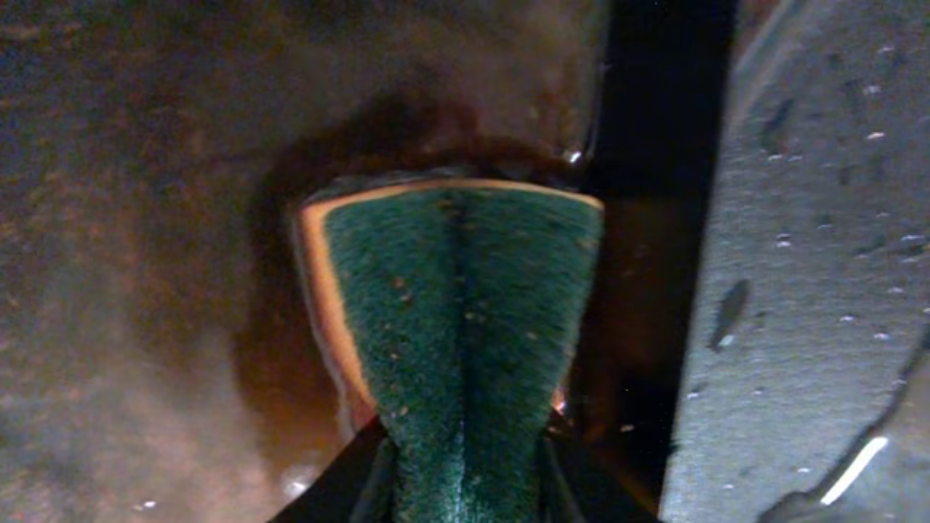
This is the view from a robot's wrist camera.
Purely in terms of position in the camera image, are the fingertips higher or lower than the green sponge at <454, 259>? Lower
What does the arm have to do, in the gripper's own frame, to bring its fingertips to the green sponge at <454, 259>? Left 0.2 cm / up 3.5 cm / forward 0.6 cm
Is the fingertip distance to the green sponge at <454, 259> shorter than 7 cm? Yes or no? Yes
